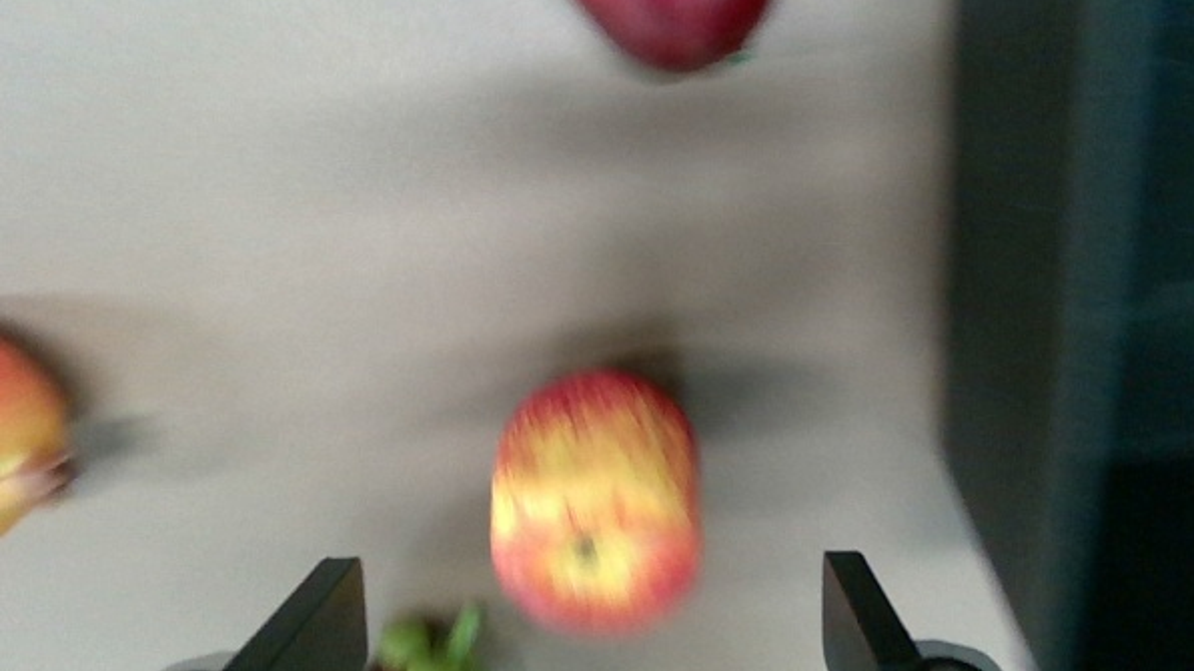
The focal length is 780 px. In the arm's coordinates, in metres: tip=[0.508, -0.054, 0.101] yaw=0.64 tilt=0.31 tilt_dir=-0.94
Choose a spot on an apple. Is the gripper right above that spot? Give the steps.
Apple: at (593, 495)
Spot straight below the gripper: (617, 335)
Error right in the picture ≈ -0.005 m
Error up in the picture ≈ -0.017 m
Picture right, in the arm's axes = (cos(yaw), sin(yaw)) = (cos(0.64), sin(0.64)) = (0.802, 0.597)
Picture up, in the arm's axes = (-sin(yaw), cos(yaw)) = (-0.597, 0.802)
Move = error right × picture right + error up × picture up = -0.005 × (0.802, 0.597) + (-0.017) × (-0.597, 0.802) = (0.006, -0.017) m
New position = tip + move = (0.508, -0.054) + (0.006, -0.017) = (0.514, -0.071) m
Length of the move = √(0.006² + (-0.017)²) = 0.018 m
Lined up (within 0.02 m)? 0.018 < 0.02, so yes
